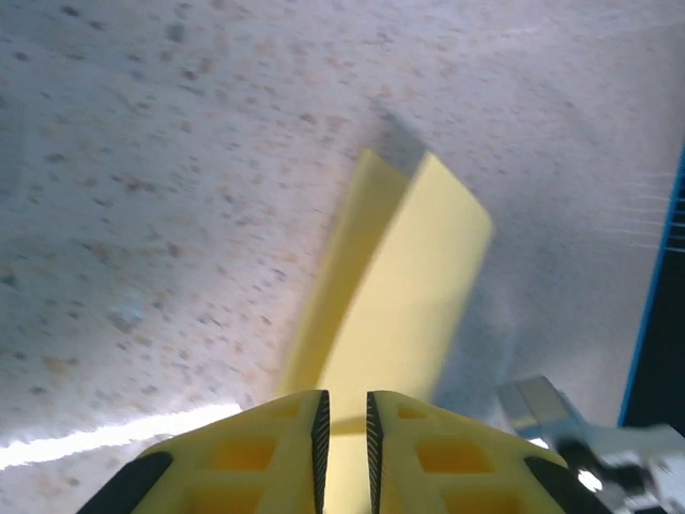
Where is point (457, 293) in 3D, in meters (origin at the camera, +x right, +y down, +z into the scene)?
(0.054, 0.018, 0.196)

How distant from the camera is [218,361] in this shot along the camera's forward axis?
0.126 meters

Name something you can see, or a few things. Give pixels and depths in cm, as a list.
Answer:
- sheet (407, 278): 16.7 cm

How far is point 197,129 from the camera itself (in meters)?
0.110

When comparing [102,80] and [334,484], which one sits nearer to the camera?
[102,80]

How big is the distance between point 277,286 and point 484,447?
0.086 meters

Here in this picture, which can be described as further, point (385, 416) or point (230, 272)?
point (230, 272)

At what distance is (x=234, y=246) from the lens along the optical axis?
12.3 centimetres

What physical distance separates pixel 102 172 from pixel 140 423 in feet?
0.221

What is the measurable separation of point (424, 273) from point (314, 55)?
9.3 cm

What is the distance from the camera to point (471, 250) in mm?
193

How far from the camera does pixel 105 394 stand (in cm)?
10.6

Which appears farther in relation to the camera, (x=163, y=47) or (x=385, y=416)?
(x=163, y=47)

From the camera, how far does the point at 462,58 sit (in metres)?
0.183

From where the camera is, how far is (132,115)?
9.8 centimetres

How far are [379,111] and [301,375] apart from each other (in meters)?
0.100

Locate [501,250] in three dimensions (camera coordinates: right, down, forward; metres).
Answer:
(0.091, -0.004, 0.239)

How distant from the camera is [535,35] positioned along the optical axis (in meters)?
0.223
